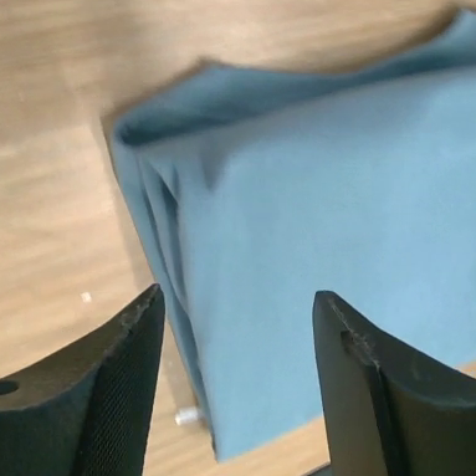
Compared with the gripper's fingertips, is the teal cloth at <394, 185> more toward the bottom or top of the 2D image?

top

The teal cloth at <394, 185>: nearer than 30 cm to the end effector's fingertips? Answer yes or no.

yes

